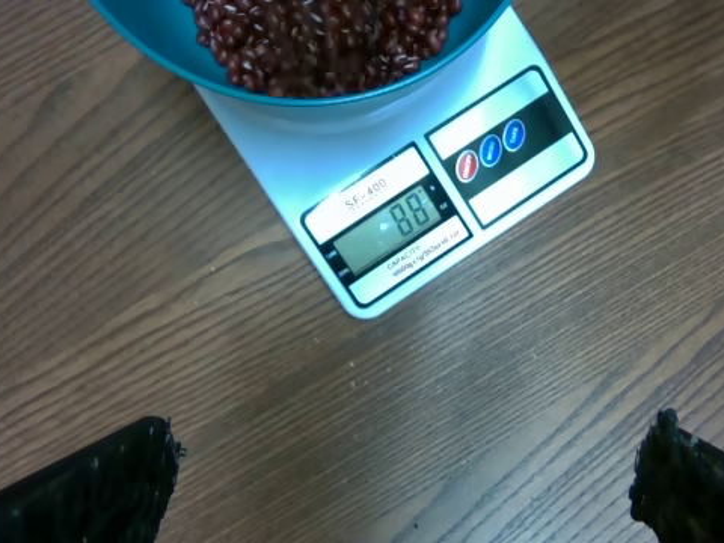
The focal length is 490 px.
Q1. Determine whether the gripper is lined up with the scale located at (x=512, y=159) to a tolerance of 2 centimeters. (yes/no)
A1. no

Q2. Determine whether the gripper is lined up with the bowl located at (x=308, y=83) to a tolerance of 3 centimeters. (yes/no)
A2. no

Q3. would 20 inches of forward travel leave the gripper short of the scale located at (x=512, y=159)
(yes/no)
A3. no

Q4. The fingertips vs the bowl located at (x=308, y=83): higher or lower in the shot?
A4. lower

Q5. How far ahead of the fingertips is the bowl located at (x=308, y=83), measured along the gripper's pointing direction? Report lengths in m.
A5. ~0.155 meters

